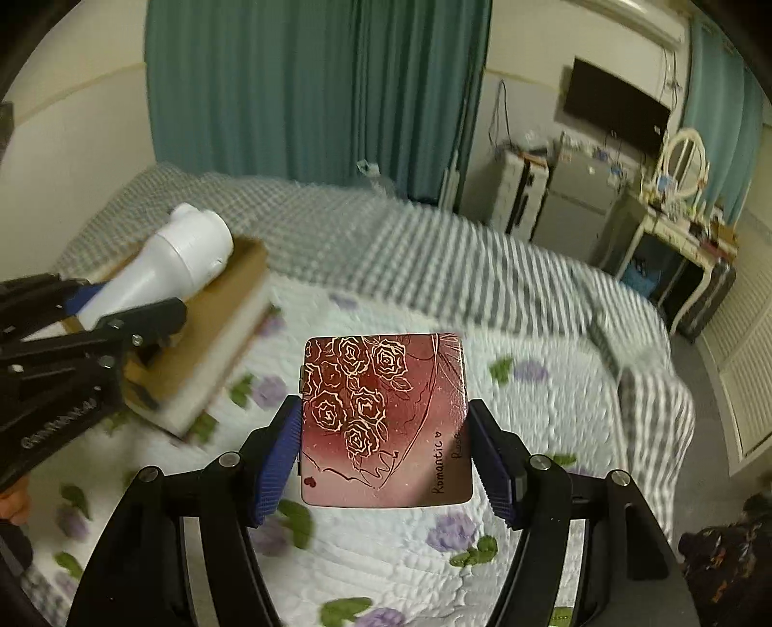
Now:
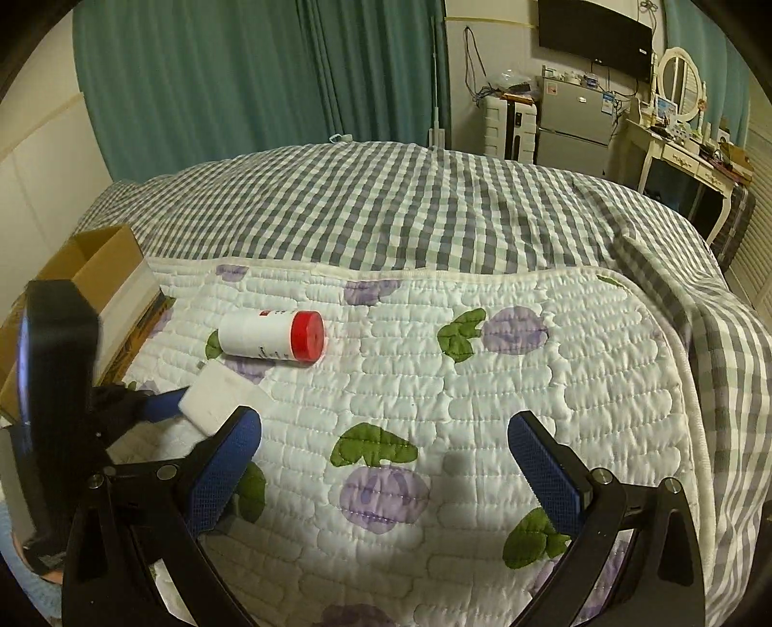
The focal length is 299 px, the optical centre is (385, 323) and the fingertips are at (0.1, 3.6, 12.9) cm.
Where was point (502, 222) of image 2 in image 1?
[524, 301]
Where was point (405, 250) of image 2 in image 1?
[468, 313]
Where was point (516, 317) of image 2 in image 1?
[530, 364]
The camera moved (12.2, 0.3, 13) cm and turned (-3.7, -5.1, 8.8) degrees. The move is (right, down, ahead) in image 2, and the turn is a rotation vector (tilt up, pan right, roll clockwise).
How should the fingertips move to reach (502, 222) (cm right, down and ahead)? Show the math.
Same point in image 1: (524, 301)
Lens distortion: too large to triangulate
Depth ≈ 24.7 cm
Right of the camera ≈ 10.6 cm
Down from the camera ≈ -9.3 cm
From the fingertips = (right, down, depth) - fingertips = (10.6, -9.3, 24.7) - (0.1, 3.6, 12.9) = (10.5, -12.9, 11.8) cm
Would closing now pinch that exact spot? no
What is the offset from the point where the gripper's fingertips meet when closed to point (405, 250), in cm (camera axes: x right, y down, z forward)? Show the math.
Same point in image 1: (468, 313)
Lens distortion: small
With the camera's turn undone = (468, 313) rotated by (3.7, 5.1, -8.8) degrees = (494, 278)
Shift in x = 494 - 405 = 89 px
Pixels from centre = 494 - 385 = 109 px
Depth = (focal length * move right - pixels from centre * move ahead) / shift = (299 * 12.2 - 109 * 13) / 89 = (3647.8 - 1417) / 89 = 2230.8 / 89 = 25.1 cm
Right of the camera ≈ 1.7 cm
Down from the camera ≈ -6.3 cm
From the fingertips = (right, down, depth) - fingertips = (1.7, -6.3, 25.1) - (0.1, 3.6, 12.9) = (1.6, -9.9, 12.2) cm
Would closing now pinch that exact spot? no
